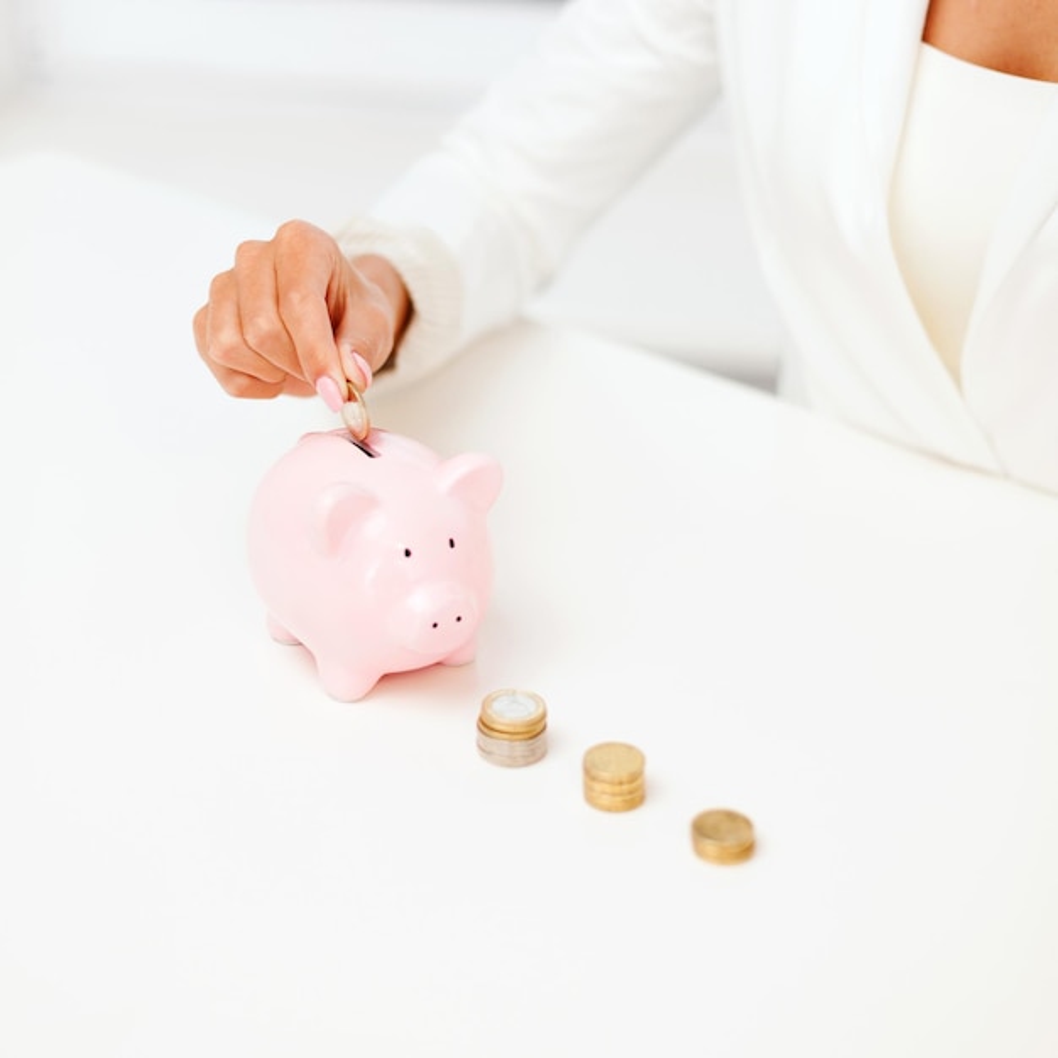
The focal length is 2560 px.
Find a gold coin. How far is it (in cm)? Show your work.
Pixel: (514, 712)
Edge pixels: (480, 712), (546, 715)
Span in pixels = sqrt((546 - 480)^2 + (715 - 712)^2) = 66 px
True span ≈ 2.3 cm
Depth = focal length * true span / span in pixels = 2560 * 2.3 / 66 = 89.2 cm
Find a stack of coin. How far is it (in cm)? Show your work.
Pixel: (512, 727)
Edge pixels: (511, 766), (514, 690)
Span in pixels = sqrt((514 - 511)^2 + (766 - 690)^2) = 76 px
True span ≈ 2.7 cm
Depth = focal length * true span / span in pixels = 2560 * 2.7 / 76 = 90.9 cm
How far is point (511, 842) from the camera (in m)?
0.856
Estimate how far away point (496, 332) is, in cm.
118.2
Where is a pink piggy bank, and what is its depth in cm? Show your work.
Pixel: (374, 555)
Edge pixels: (343, 430), (384, 673)
Span in pixels = sqrt((384 - 343)^2 + (673 - 430)^2) = 246 px
True span ≈ 8.8 cm
Depth = focal length * true span / span in pixels = 2560 * 8.8 / 246 = 91.6 cm
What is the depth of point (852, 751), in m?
0.899
